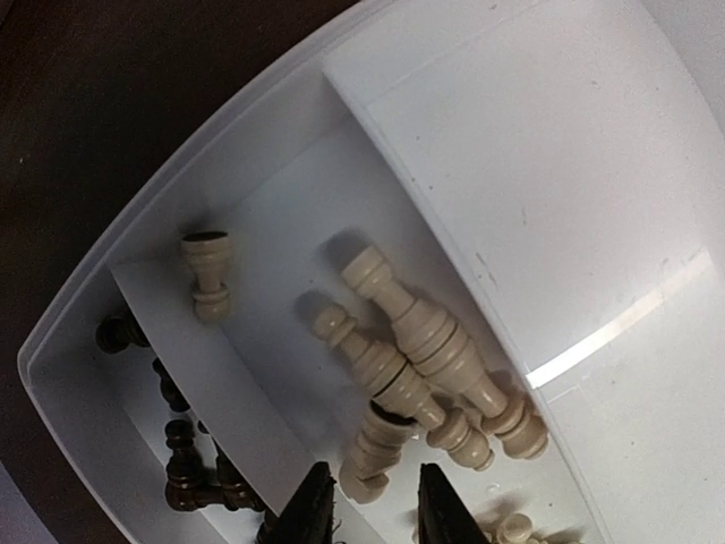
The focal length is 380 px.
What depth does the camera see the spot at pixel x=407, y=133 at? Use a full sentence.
The depth of the spot at pixel x=407, y=133 is 10 cm.
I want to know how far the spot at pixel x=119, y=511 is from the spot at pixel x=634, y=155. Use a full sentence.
Taking depth into account, the spot at pixel x=119, y=511 and the spot at pixel x=634, y=155 are 22 cm apart.
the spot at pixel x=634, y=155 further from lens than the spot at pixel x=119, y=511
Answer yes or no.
no
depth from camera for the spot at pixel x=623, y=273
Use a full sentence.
In camera coordinates, the spot at pixel x=623, y=273 has a depth of 10 cm.
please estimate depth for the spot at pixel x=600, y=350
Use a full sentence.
The camera sees the spot at pixel x=600, y=350 at a depth of 10 cm.
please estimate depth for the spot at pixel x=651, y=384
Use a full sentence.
The depth of the spot at pixel x=651, y=384 is 10 cm.
